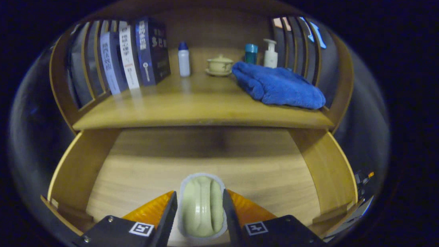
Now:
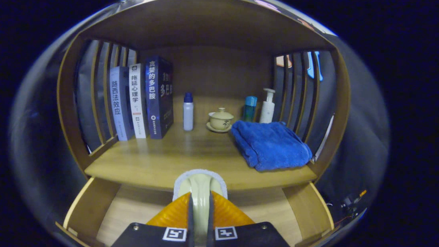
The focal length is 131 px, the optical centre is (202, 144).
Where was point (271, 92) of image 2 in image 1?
[273, 42]
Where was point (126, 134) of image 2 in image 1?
[119, 86]
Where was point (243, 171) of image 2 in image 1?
[248, 104]
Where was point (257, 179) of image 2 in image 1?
[265, 111]
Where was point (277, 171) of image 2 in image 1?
[288, 108]
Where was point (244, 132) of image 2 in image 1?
[245, 69]
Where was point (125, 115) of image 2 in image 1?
[117, 70]
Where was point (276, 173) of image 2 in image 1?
[288, 110]
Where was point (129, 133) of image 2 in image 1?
[122, 85]
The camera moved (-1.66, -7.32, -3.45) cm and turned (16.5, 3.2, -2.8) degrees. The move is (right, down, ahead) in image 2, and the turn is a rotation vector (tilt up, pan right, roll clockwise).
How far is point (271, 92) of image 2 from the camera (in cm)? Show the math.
Match in image 1: (273, 42)
Lens distortion: too large to triangulate
Depth by eye ~ 36.8 cm
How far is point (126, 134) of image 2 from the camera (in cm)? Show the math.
Match in image 1: (119, 86)
Lens distortion: too large to triangulate
Depth by eye ~ 34.0 cm
